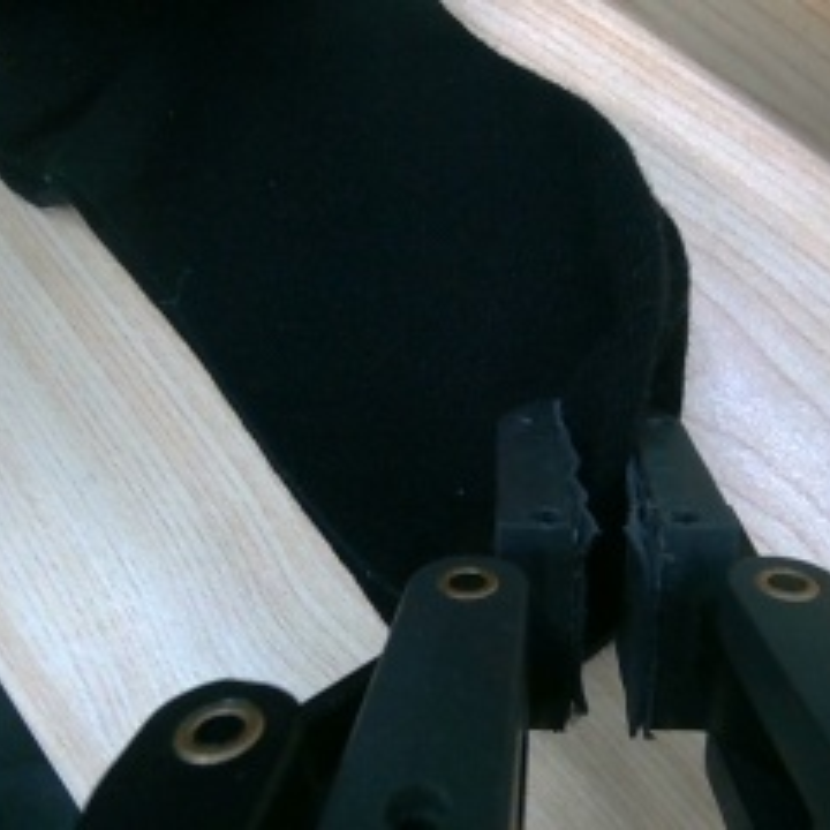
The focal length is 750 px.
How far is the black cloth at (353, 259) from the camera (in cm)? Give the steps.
Physical size: about 7.7 cm
Edges: (216, 379), (553, 86)
Size in pixels = sqrt((553 - 216)^2 + (379 - 86)^2) = 447 px
Distance from the camera = focal length * physical size / size in pixels = 750 * 7.7 / 447 = 12.9 cm
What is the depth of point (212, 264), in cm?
13.7
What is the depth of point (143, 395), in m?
0.15
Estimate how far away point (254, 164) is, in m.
0.14
